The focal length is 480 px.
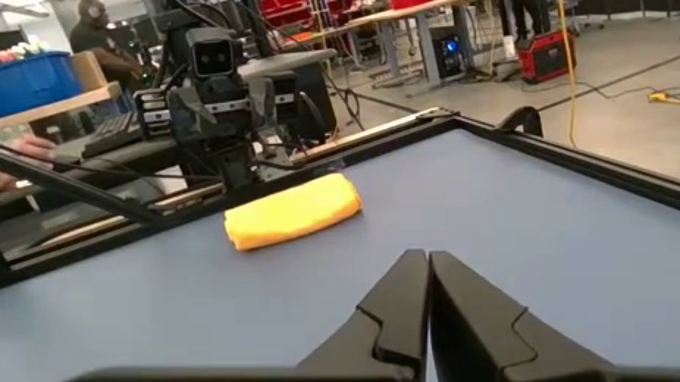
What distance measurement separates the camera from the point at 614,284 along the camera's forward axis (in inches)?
13.78

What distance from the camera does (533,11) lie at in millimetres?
4112

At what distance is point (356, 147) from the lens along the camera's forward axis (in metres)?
0.82

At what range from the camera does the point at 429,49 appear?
4311 mm

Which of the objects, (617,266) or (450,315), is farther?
(617,266)

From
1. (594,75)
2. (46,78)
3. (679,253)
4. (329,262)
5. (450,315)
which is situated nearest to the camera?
(450,315)

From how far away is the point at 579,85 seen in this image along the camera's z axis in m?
3.56

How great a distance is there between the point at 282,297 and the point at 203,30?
343mm

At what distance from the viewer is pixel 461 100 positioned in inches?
153.77

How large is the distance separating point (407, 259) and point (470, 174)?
22.26 inches

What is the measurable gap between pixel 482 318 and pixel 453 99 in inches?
162.65

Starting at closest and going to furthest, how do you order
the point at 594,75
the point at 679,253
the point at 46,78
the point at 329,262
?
the point at 679,253, the point at 329,262, the point at 46,78, the point at 594,75

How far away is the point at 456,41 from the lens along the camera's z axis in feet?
14.29

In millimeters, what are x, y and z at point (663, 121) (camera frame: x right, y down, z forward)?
(1864, -403, 2596)

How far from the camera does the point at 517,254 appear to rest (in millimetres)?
429

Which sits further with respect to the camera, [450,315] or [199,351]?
[199,351]

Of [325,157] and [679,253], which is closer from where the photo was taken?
[679,253]

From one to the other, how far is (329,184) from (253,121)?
4.92 inches

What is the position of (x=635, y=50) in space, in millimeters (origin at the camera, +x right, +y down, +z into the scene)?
(2554, -1216, 3913)

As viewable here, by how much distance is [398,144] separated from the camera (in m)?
0.81

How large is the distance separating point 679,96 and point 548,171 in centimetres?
298.6

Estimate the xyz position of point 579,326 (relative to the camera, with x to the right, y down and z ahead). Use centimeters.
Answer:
(16.9, 9.6, 32.2)

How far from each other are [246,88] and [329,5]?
4013 millimetres
